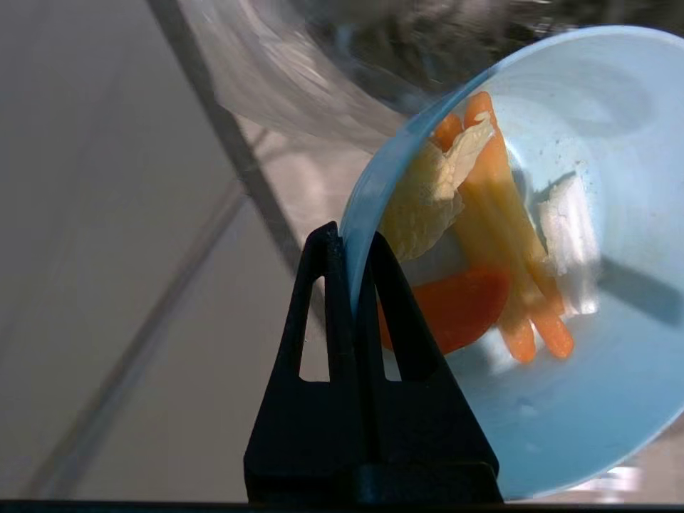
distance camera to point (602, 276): 15.2 cm
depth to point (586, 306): 15.2 cm
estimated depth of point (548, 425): 14.0 cm
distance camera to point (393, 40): 24.1 cm
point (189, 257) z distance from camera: 33.4 cm
